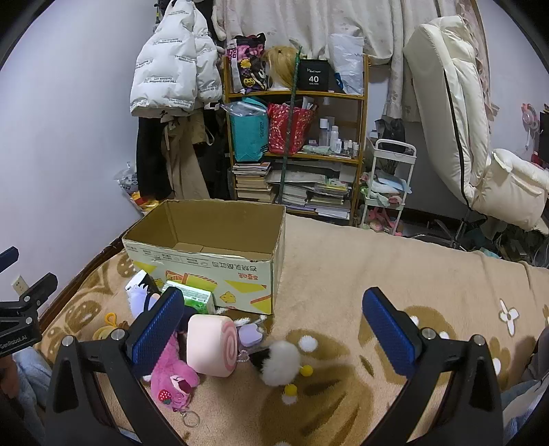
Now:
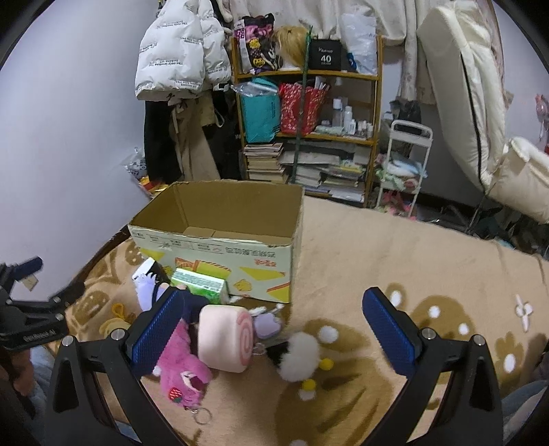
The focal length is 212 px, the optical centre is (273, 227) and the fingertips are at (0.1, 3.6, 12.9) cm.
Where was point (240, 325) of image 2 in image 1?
[225, 332]
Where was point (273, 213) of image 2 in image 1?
[257, 232]
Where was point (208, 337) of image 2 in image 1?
[196, 343]
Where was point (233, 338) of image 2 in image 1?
[219, 345]
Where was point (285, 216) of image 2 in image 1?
[268, 233]
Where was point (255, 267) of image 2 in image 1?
[239, 280]
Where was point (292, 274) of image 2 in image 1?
[272, 287]
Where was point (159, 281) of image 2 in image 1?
[151, 292]
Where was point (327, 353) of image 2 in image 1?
[307, 360]
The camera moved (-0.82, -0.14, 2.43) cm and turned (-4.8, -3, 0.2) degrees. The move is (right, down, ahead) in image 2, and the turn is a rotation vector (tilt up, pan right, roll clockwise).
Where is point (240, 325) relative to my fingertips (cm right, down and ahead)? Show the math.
Same point in image 1: (225, 332)
Lens distortion: too large to triangulate
Depth by eye ≈ 21.5 cm
Right of the camera ≈ -3.6 cm
Down from the camera ≈ 10.8 cm
Offset = (right, down, depth) − fingertips = (-3.6, 10.8, 21.5) − (0.1, 3.6, 12.9) = (-3.7, 7.2, 8.6) cm
Would closing now pinch that exact spot? no
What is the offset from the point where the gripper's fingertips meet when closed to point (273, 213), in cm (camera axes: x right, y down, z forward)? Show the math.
Same point in image 1: (257, 232)
Lens distortion: small
Without the rotation = (257, 232) rotated by (4.8, 3, -0.2) degrees = (268, 214)
Parallax in x = 268 − 273 = -5 px, too small to triangulate
Depth by eye ≈ 36.4 cm
Right of the camera = (x − centre x) × depth ÷ focal length = (273 − 273) × 36.4 ÷ 212 = 0.0 cm
Down from the camera = (y − centre y) × depth ÷ focal length = (213 − 227) × 36.4 ÷ 212 = -2.4 cm
Offset = (right, down, depth) − fingertips = (0.0, -2.4, 36.4) − (0.1, 3.6, 12.9) = (-0.1, -6.0, 23.5) cm
Would closing now pinch that exact spot? no
